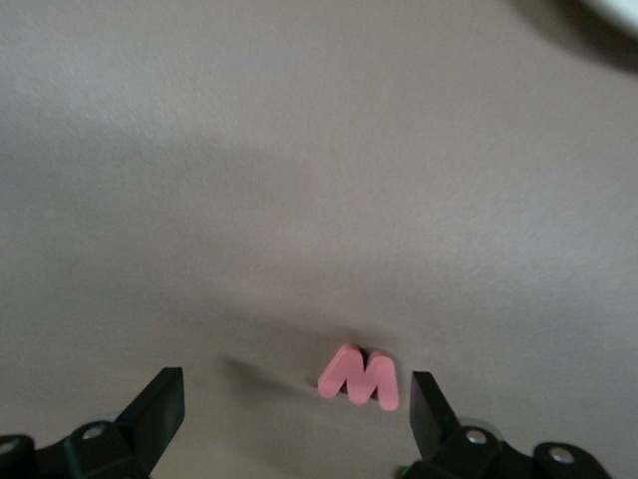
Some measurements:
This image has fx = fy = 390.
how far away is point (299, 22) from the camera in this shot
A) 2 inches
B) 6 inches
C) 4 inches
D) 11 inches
B
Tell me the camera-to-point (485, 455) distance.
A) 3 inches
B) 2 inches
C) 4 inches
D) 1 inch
C
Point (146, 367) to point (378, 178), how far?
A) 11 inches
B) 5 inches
B
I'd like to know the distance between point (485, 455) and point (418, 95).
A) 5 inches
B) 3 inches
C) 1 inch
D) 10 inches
A
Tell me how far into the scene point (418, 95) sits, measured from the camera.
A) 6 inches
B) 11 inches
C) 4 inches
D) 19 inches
A
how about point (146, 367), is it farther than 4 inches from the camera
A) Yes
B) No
A
